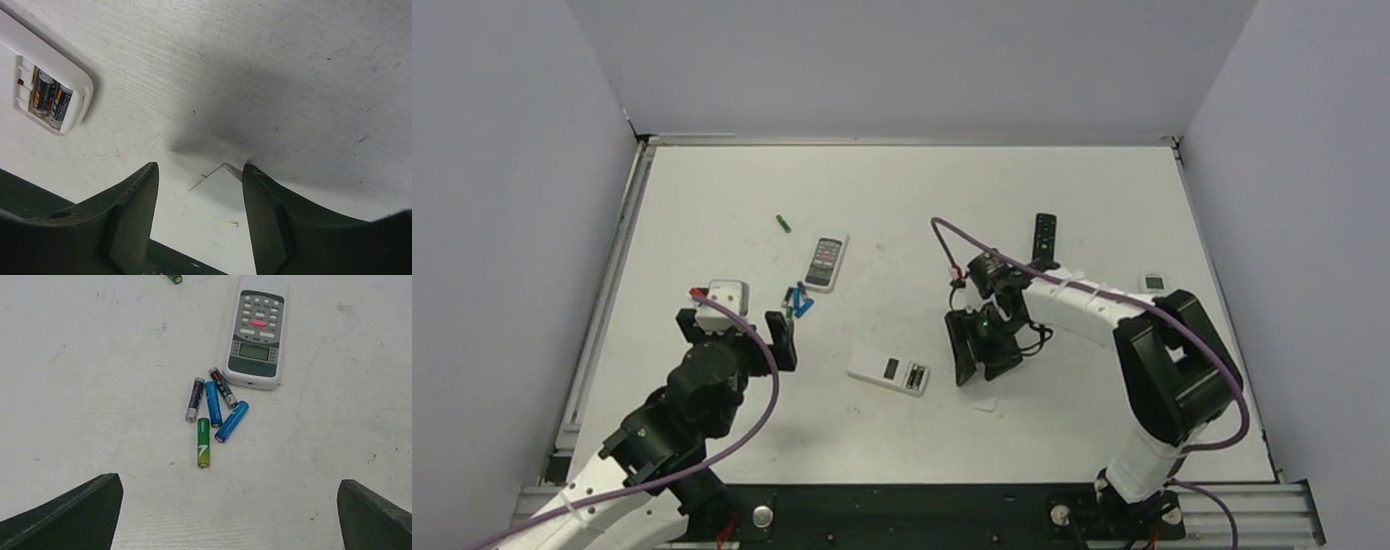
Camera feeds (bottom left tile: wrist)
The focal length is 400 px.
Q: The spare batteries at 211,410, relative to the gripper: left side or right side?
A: Left.
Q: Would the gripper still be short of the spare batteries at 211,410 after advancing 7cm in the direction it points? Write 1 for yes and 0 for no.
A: 1
